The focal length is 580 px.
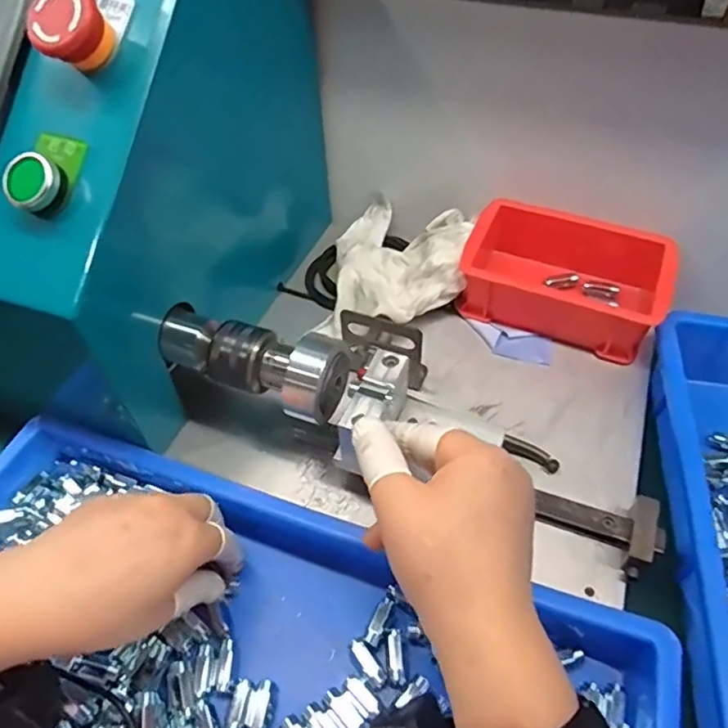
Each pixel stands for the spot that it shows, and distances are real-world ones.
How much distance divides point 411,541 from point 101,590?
5.72 inches

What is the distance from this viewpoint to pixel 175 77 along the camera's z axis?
413mm

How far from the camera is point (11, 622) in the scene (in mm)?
247

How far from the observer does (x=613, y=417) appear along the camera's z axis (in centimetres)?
40.8

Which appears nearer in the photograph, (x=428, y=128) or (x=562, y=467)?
(x=562, y=467)

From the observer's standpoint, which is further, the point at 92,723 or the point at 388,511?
the point at 92,723

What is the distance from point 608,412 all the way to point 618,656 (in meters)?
0.160

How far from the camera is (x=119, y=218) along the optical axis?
44.6 centimetres

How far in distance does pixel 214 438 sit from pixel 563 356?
269 mm

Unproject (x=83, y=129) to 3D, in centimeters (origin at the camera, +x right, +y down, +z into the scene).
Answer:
(-15.1, -12.6, 31.0)

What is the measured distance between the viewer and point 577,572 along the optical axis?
338 mm

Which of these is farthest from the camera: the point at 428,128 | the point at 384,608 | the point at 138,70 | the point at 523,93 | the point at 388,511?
the point at 428,128

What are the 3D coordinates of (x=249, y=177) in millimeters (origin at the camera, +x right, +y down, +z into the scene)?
(-100, -163, 505)

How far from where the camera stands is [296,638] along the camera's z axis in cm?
34.4

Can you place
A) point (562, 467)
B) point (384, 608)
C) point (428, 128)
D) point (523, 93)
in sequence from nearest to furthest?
point (384, 608) < point (562, 467) < point (523, 93) < point (428, 128)

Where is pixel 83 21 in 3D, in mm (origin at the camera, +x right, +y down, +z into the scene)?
(-135, -165, 278)

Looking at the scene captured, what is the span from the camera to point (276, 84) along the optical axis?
45.9 centimetres

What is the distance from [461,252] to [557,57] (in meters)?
0.149

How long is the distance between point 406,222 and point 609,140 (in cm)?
18.2

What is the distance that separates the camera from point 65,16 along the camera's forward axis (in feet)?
0.914

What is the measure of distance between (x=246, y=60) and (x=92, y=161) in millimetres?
186

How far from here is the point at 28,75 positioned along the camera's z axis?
31.4 cm

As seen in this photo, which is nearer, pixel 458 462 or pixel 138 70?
pixel 458 462
